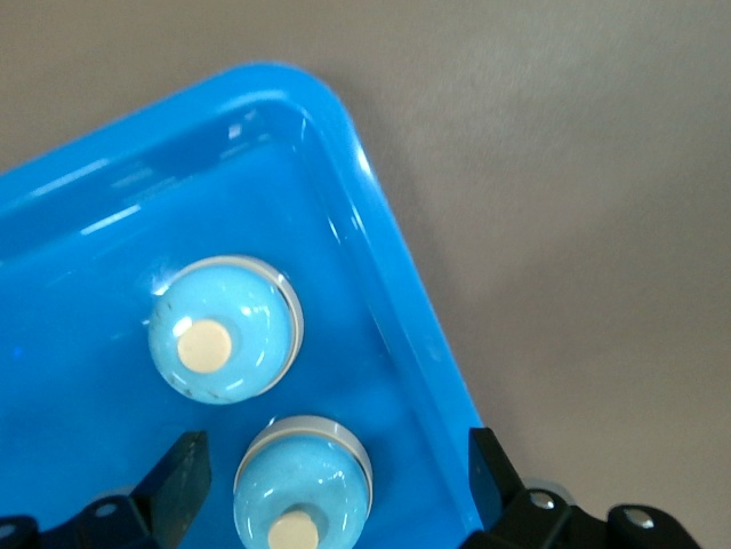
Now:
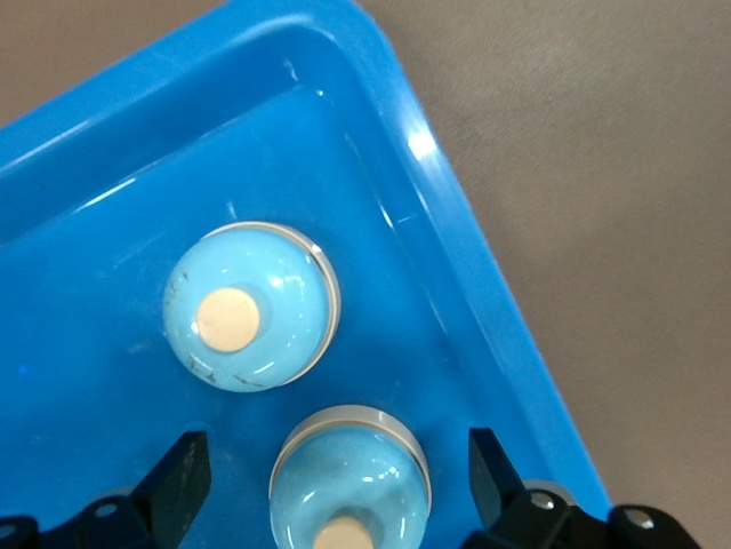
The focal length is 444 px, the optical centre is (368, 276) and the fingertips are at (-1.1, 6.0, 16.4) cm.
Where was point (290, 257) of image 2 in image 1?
[259, 291]
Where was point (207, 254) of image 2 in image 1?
[189, 288]
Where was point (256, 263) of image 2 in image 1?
[230, 297]
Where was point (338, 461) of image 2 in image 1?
[294, 464]
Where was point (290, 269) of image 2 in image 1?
[258, 301]
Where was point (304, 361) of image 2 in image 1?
[269, 378]
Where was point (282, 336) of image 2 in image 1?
[251, 358]
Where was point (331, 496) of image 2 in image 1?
[286, 494]
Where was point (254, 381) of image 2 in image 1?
[224, 396]
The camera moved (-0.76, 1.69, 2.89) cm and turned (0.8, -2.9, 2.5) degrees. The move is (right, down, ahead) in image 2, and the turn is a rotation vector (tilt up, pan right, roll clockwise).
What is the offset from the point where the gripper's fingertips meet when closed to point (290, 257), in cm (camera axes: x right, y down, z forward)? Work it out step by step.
Same point in image 1: (259, 291)
Lens distortion: small
With the camera's turn undone = (259, 291) rotated by (-0.8, 2.9, -2.5) degrees = (283, 301)
Parallax in y = 301 - 257 = 44 px
Pixels from centre = 301 - 276 = 25 px
Depth = (focal length * move down - pixels from centre * move ahead) / parallax = (444 * 1.69 - 25 * 2.89) / 44 = (750.36 - 72.25) / 44 = 678.11 / 44 = 15.4 cm
Right of the camera = (x - centre x) * depth / focal length = (290 - 368) * 15.4 / 444 = -2.7 cm
Down from the camera = (y - centre y) * depth / focal length = (257 - 276) * 15.4 / 444 = -0.7 cm
Offset = (right, down, depth) - fingertips = (-2.7, -0.7, 15.4) - (-1.1, 6.0, 16.4) = (-1.6, -6.7, -1.0) cm
Would the fingertips close on that exact spot? no
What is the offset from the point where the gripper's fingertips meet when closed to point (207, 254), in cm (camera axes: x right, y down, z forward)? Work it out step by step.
Same point in image 1: (189, 288)
Lens distortion: small
With the camera's turn undone = (189, 288) rotated by (-0.8, 2.9, -2.5) degrees = (215, 301)
Parallax in y = 301 - 254 = 47 px
Pixels from centre = 301 - 276 = 25 px
Depth = (focal length * move down - pixels from centre * move ahead) / parallax = (444 * 1.69 - 25 * 2.89) / 47 = (750.36 - 72.25) / 47 = 678.11 / 47 = 14.4 cm
Right of the camera = (x - centre x) * depth / focal length = (207 - 368) * 14.4 / 444 = -5.2 cm
Down from the camera = (y - centre y) * depth / focal length = (254 - 276) * 14.4 / 444 = -0.7 cm
Offset = (right, down, depth) - fingertips = (-5.2, -0.7, 14.4) - (-1.1, 6.0, 16.4) = (-4.1, -6.7, -2.0) cm
Would the fingertips close on that exact spot? no
